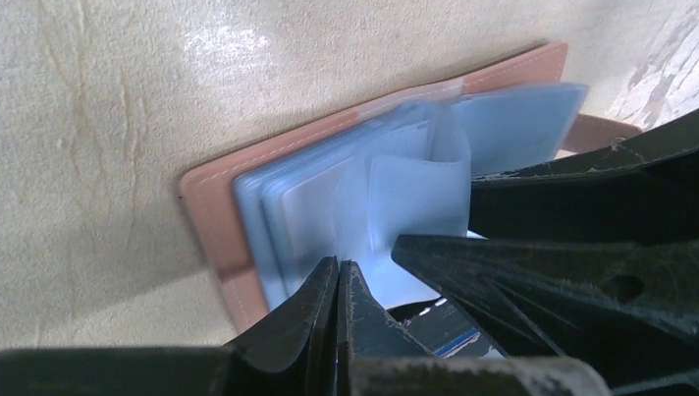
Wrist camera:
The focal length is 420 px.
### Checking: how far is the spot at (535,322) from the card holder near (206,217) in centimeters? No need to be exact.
11

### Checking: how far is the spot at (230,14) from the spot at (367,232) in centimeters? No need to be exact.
9

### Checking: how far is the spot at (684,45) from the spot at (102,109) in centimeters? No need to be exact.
31

